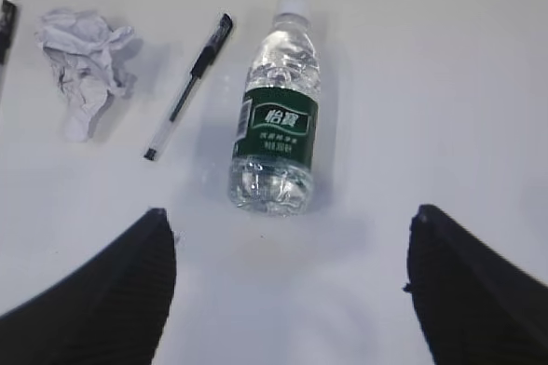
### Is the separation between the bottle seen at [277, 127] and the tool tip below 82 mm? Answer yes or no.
no

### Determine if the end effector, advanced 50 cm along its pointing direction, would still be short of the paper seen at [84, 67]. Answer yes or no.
no

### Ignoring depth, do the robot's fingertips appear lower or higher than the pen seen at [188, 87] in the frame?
lower

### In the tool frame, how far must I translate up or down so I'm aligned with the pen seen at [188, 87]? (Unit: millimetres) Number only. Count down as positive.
62

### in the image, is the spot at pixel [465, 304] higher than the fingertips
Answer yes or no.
no

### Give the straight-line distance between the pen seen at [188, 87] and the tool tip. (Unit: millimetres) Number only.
298

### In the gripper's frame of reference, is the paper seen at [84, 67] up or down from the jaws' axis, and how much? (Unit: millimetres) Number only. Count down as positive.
37

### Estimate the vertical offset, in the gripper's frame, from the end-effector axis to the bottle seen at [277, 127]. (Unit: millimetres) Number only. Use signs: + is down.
63

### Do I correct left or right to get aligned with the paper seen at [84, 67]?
left

